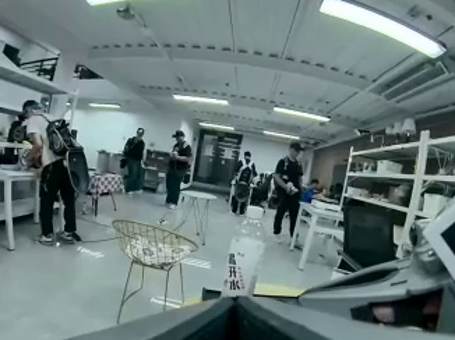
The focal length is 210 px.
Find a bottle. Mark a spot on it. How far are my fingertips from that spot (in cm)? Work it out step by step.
Where the fingertips would meet: at (242, 291), depth ≈ 11.0 cm
Bottle: at (247, 244), depth ≈ 36.4 cm
Forward = object depth - fingertip depth = 36.4 - 11.0 = 25.4 cm
Right of the fingertips ≈ 2.7 cm
Down from the fingertips ≈ 3.5 cm
Total distance = sqrt(forward^2 + right^2 + down^2) = sqrt(25.4^2 + 2.7^2 + 3.5^2) = 25.8 cm
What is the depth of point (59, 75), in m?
2.775
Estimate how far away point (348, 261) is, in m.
1.266
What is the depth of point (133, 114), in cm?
470.6
